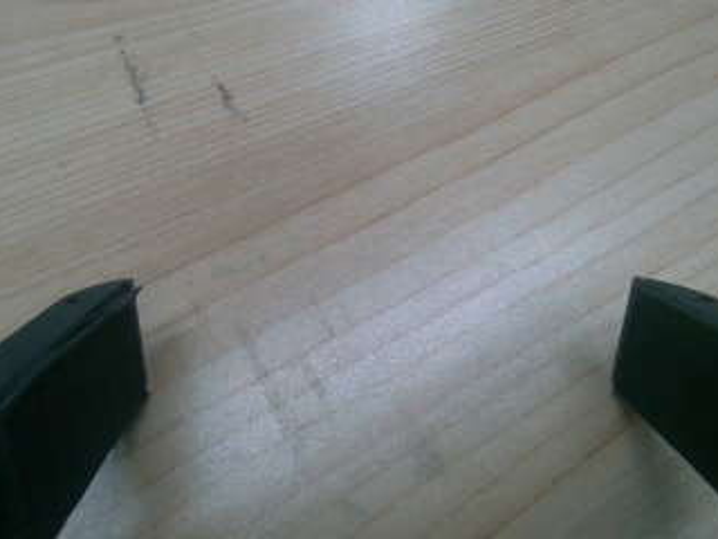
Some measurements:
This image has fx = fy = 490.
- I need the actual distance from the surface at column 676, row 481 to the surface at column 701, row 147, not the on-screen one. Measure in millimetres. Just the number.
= 83
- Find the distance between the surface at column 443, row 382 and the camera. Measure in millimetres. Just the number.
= 97
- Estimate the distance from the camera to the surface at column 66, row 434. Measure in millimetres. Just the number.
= 62
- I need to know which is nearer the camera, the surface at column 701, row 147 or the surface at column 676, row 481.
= surface at column 676, row 481
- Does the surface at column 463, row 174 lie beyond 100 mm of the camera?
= Yes
